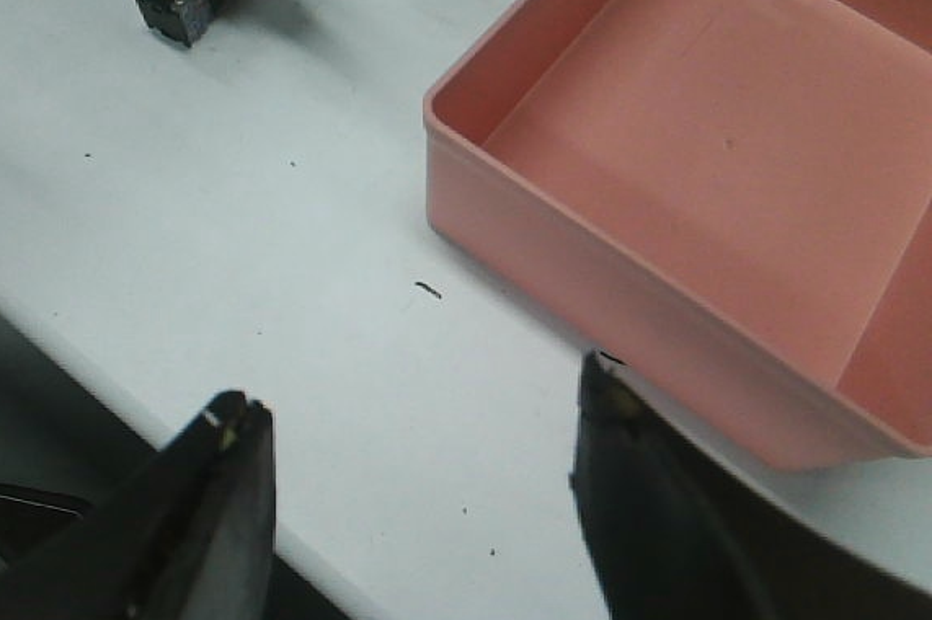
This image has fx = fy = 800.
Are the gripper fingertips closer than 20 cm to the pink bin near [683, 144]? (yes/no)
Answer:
no
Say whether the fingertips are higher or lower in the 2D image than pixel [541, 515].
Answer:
higher
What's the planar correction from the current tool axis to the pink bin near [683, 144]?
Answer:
15.2 cm right, 4.7 cm down
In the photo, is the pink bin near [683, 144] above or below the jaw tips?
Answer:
above
